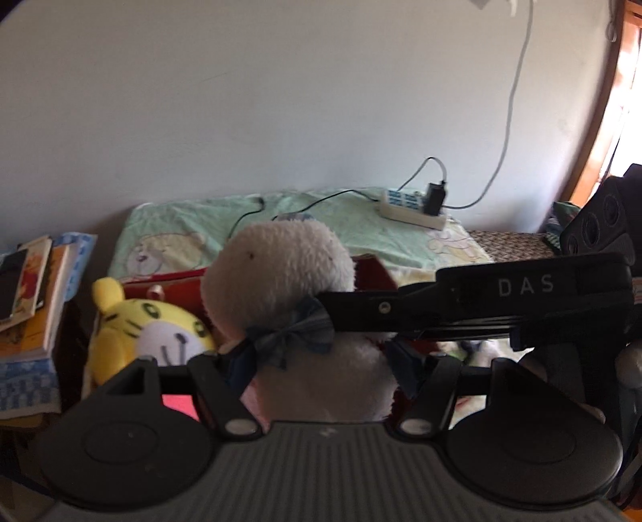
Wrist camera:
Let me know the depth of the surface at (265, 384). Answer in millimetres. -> 115 millimetres
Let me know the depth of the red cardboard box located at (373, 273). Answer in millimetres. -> 331 millimetres
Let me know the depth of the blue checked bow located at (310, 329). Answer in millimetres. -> 116 millimetres
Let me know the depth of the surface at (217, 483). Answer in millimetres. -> 42 millimetres
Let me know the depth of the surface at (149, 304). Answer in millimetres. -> 213 millimetres
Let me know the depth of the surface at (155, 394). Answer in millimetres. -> 68 millimetres
